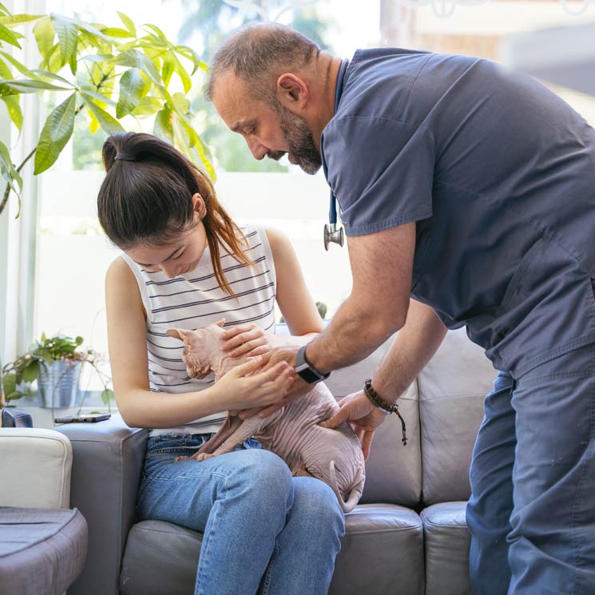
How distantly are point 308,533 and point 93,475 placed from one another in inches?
22.1

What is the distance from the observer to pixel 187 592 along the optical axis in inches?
69.6

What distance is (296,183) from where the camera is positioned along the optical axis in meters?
3.13

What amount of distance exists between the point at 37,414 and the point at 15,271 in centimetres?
60

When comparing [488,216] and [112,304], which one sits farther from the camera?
[112,304]

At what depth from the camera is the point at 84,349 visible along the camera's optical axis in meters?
3.12

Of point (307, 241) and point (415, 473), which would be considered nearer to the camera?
point (415, 473)

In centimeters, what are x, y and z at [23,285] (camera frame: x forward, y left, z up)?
(317, 115, 5)

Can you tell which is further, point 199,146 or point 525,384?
point 199,146

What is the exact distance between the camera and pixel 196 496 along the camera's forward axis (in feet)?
5.68

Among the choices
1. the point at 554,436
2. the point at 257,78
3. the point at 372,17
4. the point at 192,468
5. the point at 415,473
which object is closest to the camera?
the point at 554,436

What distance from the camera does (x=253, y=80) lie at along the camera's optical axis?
145 centimetres

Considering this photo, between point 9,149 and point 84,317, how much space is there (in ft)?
2.42

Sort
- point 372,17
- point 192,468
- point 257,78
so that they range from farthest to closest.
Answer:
point 372,17 > point 192,468 > point 257,78

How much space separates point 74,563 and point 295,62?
1147 millimetres

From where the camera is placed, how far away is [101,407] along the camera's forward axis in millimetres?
3109

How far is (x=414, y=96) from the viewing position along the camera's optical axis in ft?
4.32

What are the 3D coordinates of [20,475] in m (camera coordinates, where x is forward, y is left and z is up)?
(1.78, 0.65, -0.42)

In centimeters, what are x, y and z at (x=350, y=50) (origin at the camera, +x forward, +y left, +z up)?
(312, -22, 102)

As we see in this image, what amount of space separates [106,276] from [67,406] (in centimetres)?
129

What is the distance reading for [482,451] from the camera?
1644 millimetres

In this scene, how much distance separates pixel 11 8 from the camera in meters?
3.02

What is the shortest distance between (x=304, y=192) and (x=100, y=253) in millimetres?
897
